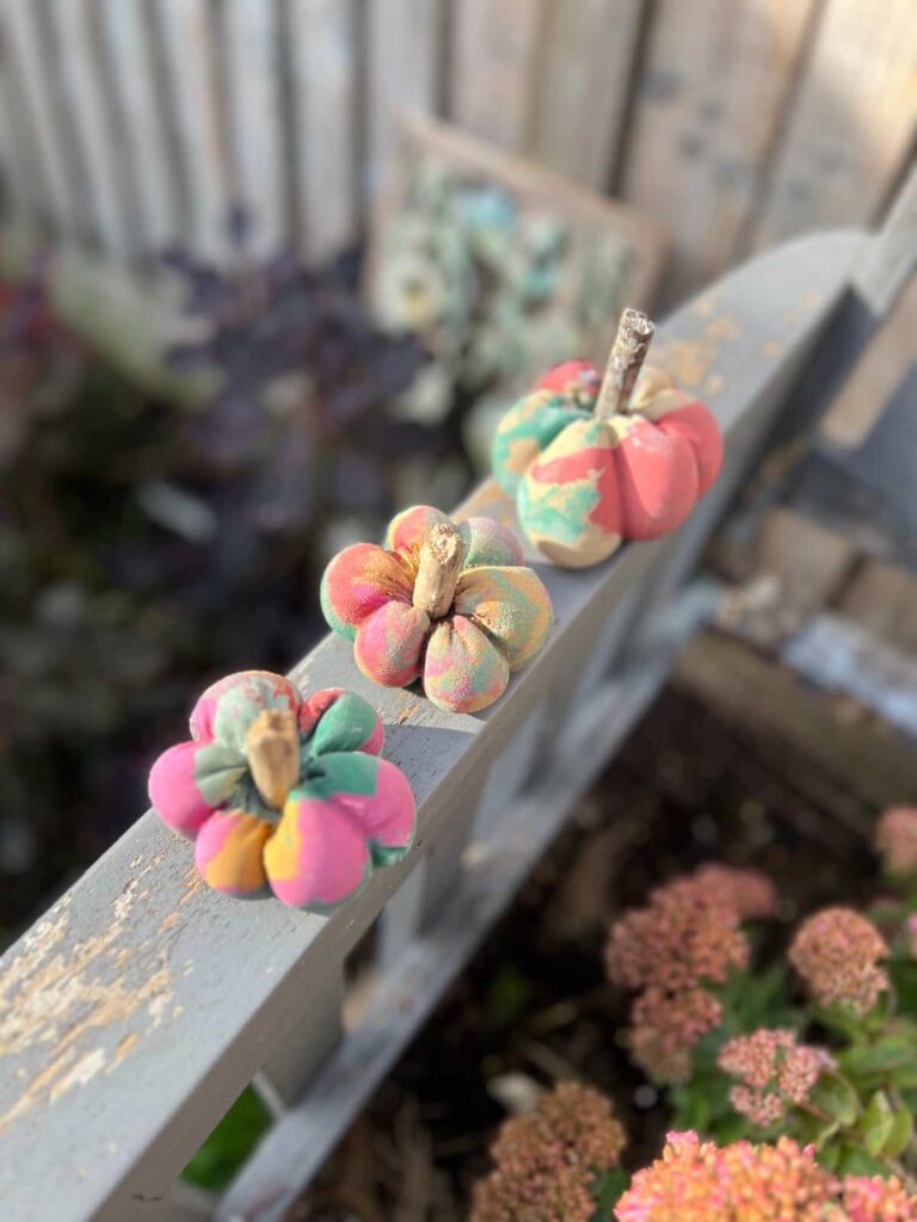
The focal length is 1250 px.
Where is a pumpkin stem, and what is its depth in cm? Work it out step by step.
Location: (623, 363)
Edge pixels: (605, 419), (641, 310)
Size in pixels = √((641 - 605)² + (419 - 310)²) = 115 px
True size ≈ 3.6 cm
Distance from the camera = focal length · true size / size in pixels = 1250 · 3.6 / 115 = 39.1 cm
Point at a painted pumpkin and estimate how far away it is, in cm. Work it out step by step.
Location: (284, 791)
Edge pixels: (176, 745), (406, 852)
Size in pixels = √((406 - 176)² + (852 - 745)²) = 254 px
True size ≈ 6.9 cm
Distance from the camera = focal length · true size / size in pixels = 1250 · 6.9 / 254 = 34.0 cm
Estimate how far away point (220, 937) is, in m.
0.347
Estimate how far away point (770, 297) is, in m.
0.501
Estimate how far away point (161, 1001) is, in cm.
33.7
